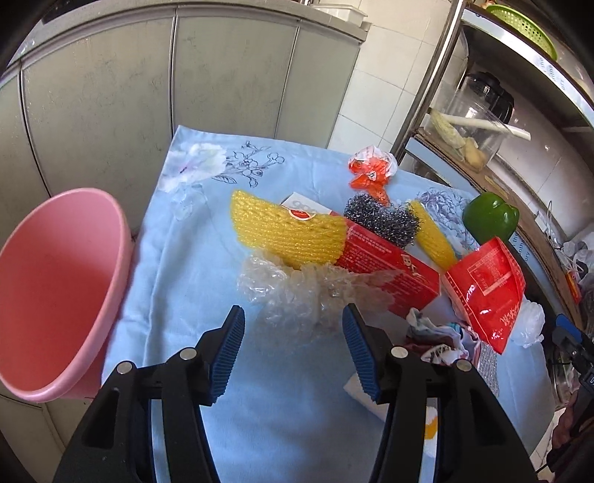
- How much greater is the camera distance to the steel scourer at pixel (x=383, y=222) than to the light blue cloth-covered table at pixel (x=281, y=415)? Give it in inches. A rough figure will do. Say it as you would aloud.
- Three inches
- 3.1 inches — is the surface at (x=383, y=242) closer than that to the camera?
- No
- What's the 3D distance the red box at pixel (x=386, y=271) to the steel scourer at pixel (x=383, y=222)? Give it in inches. A rough figure will do. Say it as you would aloud.
- Two inches
- distance camera the red box at pixel (x=386, y=271)
Give it in inches. A rough figure will do. Say it as you would aloud.
- Six inches
- dist the red snack bag at pixel (x=486, y=290) to the surface at (x=248, y=330)? Give it in inches. A rough figure will do. Say it as you would aloud.
- Seven inches
- Estimate how far from the lens the red snack bag at pixel (x=486, y=290) is. Give it in inches. A rough figure will do. Say it as you would aloud.
- Five inches
- Checking: how far is the surface at (x=349, y=368) from the light blue cloth-covered table at pixel (x=281, y=415)? Give it in inches. A rough figure will do. Say it as you would aloud.
- Two inches
- How far from the camera would you say the surface at (x=349, y=368) is? Give it in inches. A rough figure will do. Say it as you would aloud.
- Five inches
